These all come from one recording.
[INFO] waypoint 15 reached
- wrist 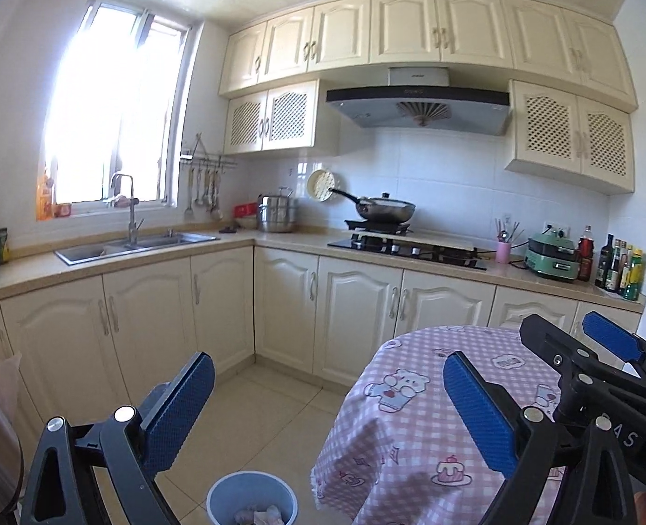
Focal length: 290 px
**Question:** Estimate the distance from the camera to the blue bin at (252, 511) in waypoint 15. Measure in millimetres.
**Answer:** 626

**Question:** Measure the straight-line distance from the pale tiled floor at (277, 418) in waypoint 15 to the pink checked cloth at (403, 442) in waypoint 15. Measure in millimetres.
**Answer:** 1083

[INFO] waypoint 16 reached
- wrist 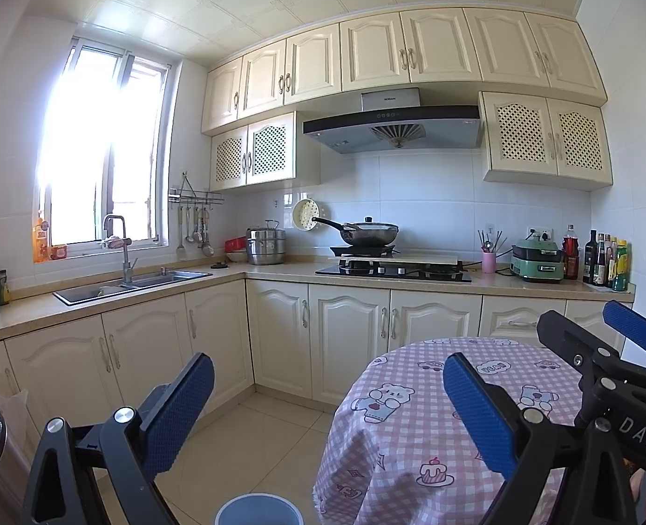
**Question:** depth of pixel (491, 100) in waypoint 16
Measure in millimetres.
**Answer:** 1125

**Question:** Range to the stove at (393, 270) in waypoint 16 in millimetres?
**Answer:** 1340

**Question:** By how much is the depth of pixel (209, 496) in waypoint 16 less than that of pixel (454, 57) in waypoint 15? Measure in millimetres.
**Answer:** 228

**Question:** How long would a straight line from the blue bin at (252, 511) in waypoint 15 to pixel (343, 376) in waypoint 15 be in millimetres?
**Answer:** 866

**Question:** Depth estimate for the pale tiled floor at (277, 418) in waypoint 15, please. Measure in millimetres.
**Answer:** 1220

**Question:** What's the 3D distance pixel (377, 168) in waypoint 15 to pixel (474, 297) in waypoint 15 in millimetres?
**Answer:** 1031

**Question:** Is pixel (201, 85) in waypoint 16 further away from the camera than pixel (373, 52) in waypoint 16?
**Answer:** Yes.

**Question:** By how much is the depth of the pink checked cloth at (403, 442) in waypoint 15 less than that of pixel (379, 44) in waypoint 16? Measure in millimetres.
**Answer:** 910

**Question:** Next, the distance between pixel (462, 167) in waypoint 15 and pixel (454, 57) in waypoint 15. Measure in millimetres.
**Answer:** 668

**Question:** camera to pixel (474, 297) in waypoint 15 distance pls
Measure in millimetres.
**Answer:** 1052

